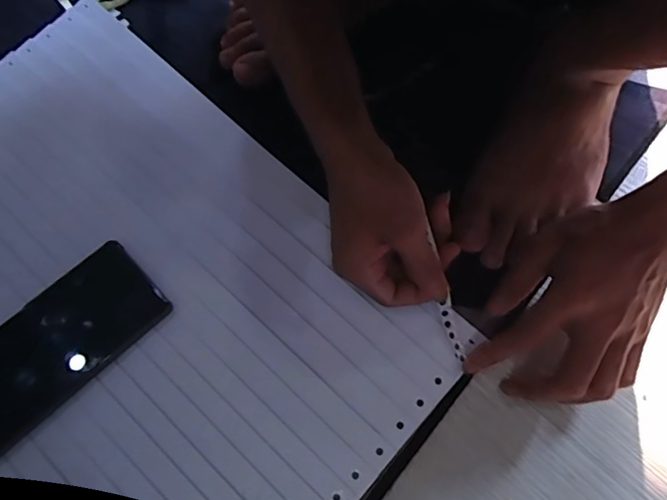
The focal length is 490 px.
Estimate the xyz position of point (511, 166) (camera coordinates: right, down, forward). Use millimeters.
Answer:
(139, -66, 390)

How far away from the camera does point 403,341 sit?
0.367 meters

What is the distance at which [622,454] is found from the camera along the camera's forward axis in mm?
358

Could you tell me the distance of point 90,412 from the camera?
0.343 m

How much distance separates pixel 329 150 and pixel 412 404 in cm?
19.0

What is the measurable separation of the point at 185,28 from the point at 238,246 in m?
0.231

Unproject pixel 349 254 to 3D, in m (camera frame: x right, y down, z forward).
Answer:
(0.011, 0.003, 0.331)

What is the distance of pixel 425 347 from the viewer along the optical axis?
0.367 metres

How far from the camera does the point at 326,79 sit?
1.068 ft

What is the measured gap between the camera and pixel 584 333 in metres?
0.322

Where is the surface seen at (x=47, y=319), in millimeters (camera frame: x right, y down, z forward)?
(-217, 53, 356)

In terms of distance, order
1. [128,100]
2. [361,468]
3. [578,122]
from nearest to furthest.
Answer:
[361,468], [578,122], [128,100]

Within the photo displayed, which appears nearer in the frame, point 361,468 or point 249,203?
point 361,468

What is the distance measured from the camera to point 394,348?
365 mm

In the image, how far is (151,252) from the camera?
1.254ft

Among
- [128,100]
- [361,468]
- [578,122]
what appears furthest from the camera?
[128,100]

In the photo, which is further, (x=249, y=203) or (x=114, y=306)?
(x=249, y=203)

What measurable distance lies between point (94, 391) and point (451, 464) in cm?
26.2

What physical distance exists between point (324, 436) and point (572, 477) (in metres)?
0.175

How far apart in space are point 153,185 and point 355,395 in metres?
0.237

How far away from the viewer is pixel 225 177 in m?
0.411

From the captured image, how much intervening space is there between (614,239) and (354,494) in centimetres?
24.1

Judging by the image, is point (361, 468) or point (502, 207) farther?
point (502, 207)
